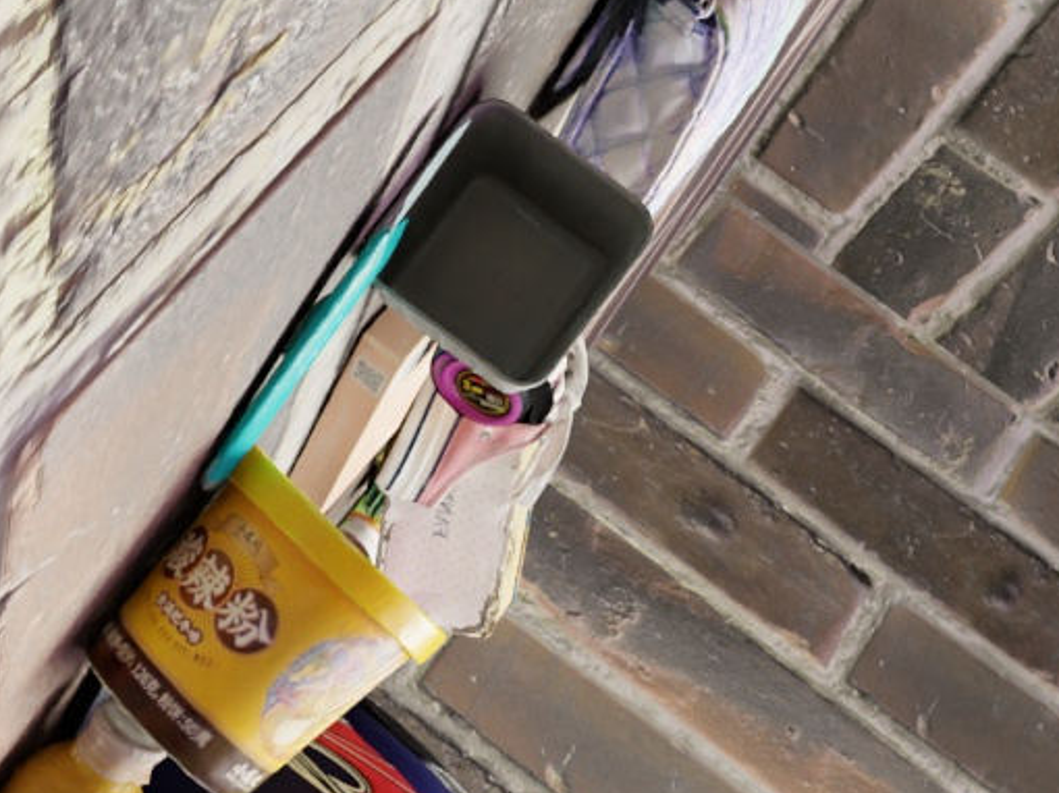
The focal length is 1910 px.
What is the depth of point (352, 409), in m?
0.969
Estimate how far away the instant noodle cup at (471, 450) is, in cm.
134.2
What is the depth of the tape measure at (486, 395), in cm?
93.6
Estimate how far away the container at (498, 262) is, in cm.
79.9
